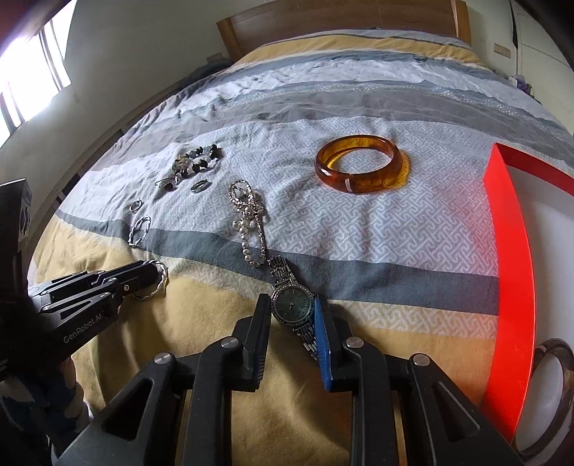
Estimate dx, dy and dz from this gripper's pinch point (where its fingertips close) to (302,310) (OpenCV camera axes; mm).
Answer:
(4, -2, -18)

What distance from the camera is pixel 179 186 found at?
224 mm

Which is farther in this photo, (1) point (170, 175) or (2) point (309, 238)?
(1) point (170, 175)

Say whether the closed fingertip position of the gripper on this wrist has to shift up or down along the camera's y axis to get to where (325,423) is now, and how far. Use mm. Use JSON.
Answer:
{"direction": "down", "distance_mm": 46}

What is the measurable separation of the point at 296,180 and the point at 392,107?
188 millimetres

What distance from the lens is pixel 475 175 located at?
0.429ft

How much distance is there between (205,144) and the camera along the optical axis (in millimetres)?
277

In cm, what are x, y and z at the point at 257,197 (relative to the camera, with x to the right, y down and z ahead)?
(-2.9, -3.8, 17.5)

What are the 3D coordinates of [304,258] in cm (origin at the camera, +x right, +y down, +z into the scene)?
(0.7, 0.9, 13.2)

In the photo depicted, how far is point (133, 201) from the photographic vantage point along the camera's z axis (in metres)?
0.244

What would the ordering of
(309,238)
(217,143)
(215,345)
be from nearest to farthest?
1. (215,345)
2. (309,238)
3. (217,143)

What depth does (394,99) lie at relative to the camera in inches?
9.70

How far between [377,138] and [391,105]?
0.390 ft

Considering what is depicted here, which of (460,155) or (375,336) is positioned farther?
(460,155)

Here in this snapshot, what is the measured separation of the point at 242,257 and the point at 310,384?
8.8 cm

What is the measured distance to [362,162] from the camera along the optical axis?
0.174 m

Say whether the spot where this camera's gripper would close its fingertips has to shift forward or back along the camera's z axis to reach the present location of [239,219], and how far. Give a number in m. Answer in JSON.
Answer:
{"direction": "forward", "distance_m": 0.035}

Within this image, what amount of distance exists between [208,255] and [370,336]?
0.117 metres

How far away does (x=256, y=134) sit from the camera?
24.5cm

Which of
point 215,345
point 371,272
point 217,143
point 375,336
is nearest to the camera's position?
point 215,345

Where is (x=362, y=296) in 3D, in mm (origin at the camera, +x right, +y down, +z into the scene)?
(37, 27, 109)

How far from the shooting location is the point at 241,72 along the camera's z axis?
0.857m

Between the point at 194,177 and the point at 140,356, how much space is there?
191 mm

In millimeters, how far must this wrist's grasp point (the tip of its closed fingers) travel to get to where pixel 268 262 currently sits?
31

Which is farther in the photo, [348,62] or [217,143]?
[348,62]

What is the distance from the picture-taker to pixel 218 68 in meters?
1.293

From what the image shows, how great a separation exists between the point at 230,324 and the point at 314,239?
72 millimetres
